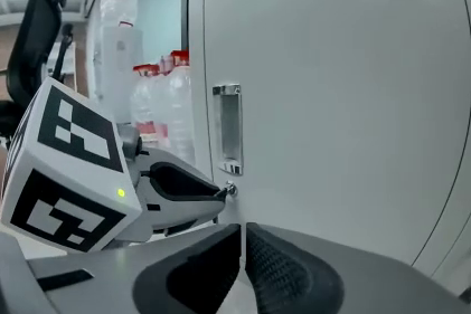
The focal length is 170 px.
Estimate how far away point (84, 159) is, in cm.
7.8
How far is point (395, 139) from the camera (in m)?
0.118
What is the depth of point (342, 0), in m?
0.112
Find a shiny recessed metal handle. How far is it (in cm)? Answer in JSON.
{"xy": [225, 95], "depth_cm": 21.5}
